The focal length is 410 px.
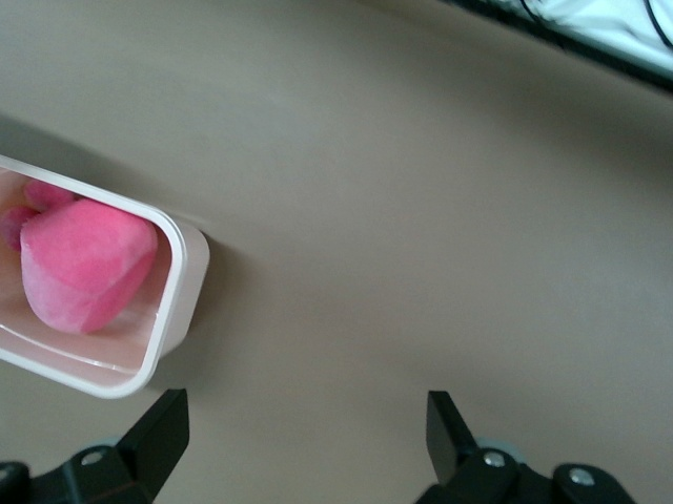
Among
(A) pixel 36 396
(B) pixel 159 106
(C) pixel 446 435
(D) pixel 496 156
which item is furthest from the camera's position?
(A) pixel 36 396

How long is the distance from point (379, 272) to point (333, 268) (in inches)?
2.58

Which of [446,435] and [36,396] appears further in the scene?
[36,396]

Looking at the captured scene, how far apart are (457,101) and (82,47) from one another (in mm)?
568

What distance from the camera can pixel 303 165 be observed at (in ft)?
1.932

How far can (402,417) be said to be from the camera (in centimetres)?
59.1

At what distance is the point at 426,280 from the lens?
578mm

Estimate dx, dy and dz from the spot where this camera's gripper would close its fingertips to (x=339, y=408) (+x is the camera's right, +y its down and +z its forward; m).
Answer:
(0.011, 0.171, 0.437)

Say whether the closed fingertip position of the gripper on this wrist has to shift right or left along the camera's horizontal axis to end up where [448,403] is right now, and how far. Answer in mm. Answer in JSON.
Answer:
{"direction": "right", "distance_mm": 47}

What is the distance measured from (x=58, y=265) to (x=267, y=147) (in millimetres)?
306

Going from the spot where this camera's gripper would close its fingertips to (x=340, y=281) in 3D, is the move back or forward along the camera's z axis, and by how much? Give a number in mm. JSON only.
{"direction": "forward", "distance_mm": 428}

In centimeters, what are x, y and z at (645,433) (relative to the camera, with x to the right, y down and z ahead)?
(42.2, 24.8, 55.6)

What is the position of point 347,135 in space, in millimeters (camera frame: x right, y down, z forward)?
(12, -168, 580)

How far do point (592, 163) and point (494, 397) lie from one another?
0.350 meters

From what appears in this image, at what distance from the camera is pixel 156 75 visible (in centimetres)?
60.4

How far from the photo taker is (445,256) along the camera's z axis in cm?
57.3

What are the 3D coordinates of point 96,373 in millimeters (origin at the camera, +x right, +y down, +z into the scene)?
(-306, 151, 508)

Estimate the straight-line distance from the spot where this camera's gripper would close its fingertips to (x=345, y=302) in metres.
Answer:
0.429

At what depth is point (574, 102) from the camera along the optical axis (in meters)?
0.544

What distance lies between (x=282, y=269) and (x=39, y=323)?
341 millimetres

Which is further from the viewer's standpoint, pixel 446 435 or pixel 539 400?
pixel 539 400

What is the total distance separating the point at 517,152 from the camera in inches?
21.86

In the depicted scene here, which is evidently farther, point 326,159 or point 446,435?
point 326,159

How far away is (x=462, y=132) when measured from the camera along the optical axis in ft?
1.844

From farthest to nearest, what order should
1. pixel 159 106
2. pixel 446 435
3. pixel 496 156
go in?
pixel 159 106 → pixel 496 156 → pixel 446 435

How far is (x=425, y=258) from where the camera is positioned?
1.892 ft

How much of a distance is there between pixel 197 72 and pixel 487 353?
1.924 feet
